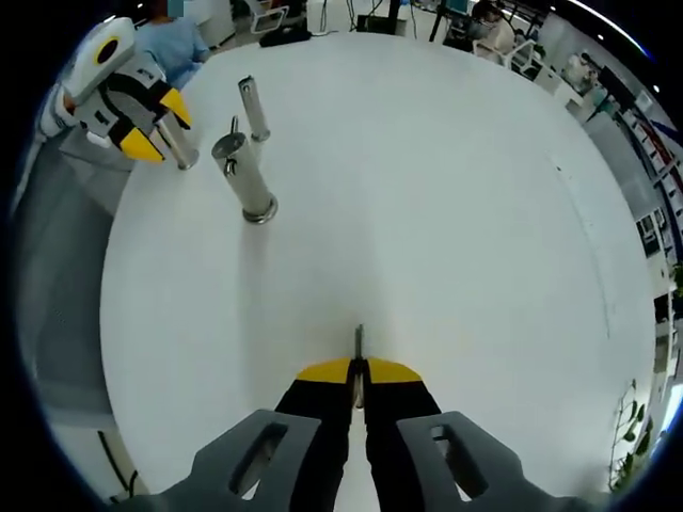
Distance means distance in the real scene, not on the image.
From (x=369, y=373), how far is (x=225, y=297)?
0.328 ft

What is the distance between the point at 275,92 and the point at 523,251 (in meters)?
0.315

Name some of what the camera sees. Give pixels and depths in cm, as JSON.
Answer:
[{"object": "cotter pin", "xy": [359, 342], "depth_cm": 12.5}]

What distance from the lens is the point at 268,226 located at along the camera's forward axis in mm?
146

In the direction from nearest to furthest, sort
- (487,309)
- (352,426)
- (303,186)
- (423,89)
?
(352,426) → (487,309) → (303,186) → (423,89)

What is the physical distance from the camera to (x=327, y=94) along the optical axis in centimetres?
20.6

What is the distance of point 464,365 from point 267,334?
12.7 centimetres

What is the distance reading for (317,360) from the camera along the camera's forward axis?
12.0cm

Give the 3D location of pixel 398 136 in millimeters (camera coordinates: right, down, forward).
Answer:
(42, -117, 186)

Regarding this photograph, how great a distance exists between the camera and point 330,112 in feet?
0.631

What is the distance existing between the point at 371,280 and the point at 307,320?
46 mm

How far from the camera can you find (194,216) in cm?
14.5

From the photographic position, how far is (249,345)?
0.120 meters

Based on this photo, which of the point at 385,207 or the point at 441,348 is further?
the point at 385,207

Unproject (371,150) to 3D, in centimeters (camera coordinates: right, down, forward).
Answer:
(1.6, -9.3, 17.6)

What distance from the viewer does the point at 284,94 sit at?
0.204 metres

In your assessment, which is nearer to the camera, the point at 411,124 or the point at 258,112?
the point at 258,112

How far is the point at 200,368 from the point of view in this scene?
0.110 metres
